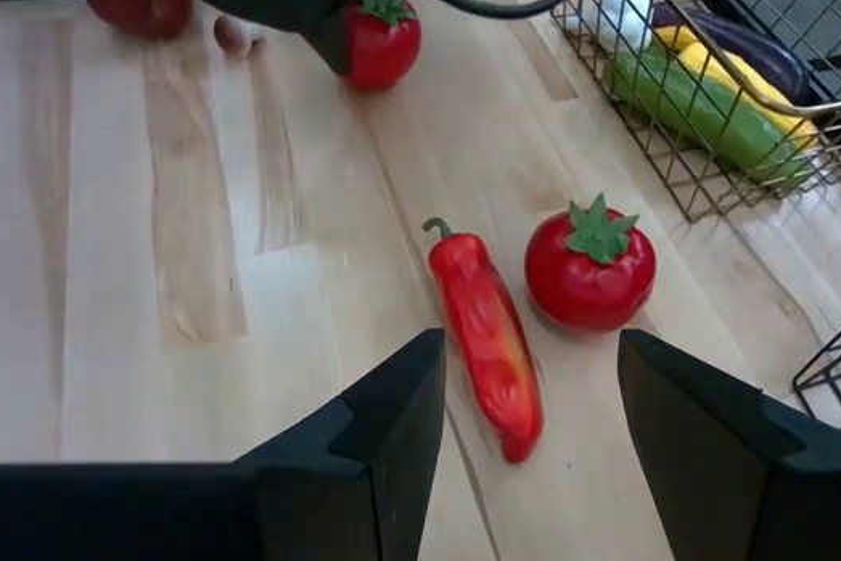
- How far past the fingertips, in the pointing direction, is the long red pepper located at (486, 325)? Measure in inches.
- about 5.5 inches
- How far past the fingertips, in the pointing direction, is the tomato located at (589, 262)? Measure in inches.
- about 5.7 inches
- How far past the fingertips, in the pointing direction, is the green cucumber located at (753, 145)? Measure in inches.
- about 10.6 inches
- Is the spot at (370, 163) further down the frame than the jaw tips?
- no
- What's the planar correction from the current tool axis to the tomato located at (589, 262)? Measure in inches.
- right by 1.4 inches, then down by 1.3 inches
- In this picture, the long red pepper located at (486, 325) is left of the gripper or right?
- left
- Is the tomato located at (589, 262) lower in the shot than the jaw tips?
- no
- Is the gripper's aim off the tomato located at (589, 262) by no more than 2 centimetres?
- no
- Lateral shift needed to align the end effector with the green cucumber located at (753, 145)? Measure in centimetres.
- right by 16.6 centimetres
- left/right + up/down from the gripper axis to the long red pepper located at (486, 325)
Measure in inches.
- left by 0.6 inches, then down by 2.5 inches
